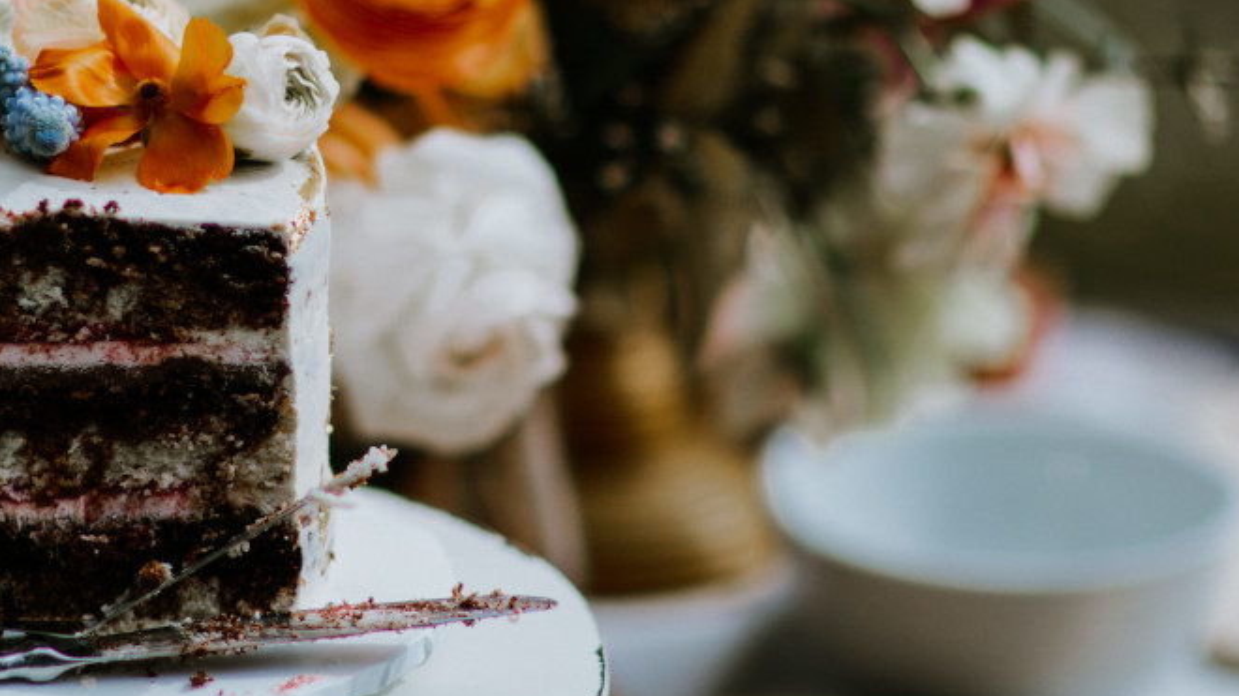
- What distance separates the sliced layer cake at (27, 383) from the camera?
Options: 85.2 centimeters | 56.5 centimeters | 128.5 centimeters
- 85.2 centimeters
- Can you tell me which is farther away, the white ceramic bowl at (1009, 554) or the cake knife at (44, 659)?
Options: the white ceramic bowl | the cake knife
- the white ceramic bowl
